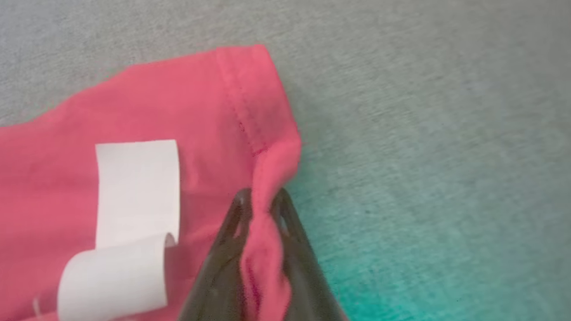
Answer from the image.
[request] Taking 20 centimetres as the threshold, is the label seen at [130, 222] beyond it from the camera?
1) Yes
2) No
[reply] 2)
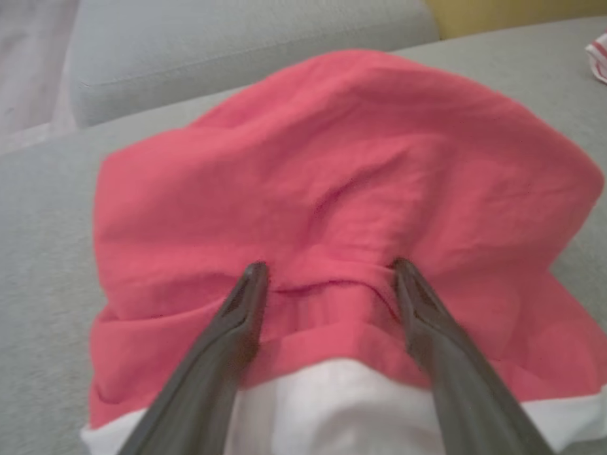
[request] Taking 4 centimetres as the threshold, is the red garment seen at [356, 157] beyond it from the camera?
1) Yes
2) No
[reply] 1)
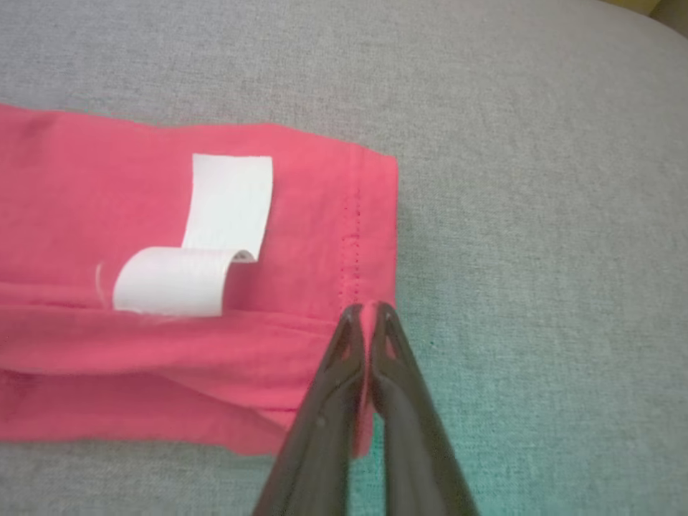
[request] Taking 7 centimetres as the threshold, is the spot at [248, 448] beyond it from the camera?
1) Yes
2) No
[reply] 1)
